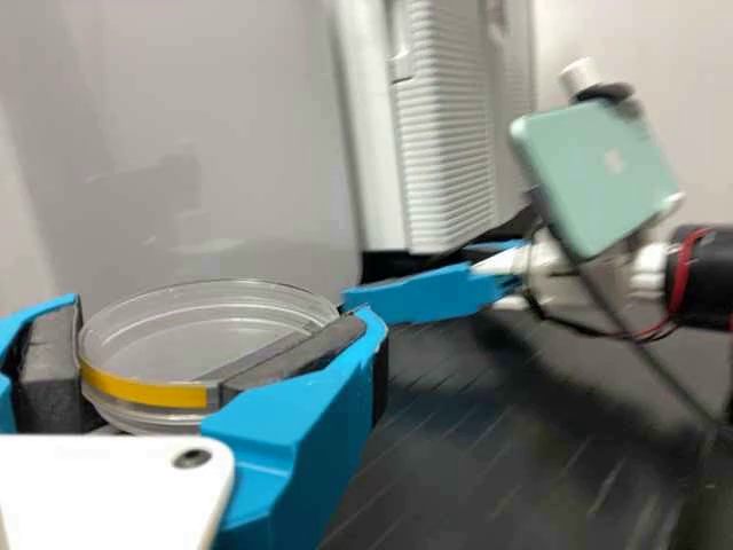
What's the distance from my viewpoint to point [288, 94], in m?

0.393

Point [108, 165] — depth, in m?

0.302

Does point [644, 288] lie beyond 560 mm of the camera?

No.

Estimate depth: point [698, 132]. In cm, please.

63.2

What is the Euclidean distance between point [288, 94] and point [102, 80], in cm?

13.7

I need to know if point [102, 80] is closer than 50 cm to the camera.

Yes.

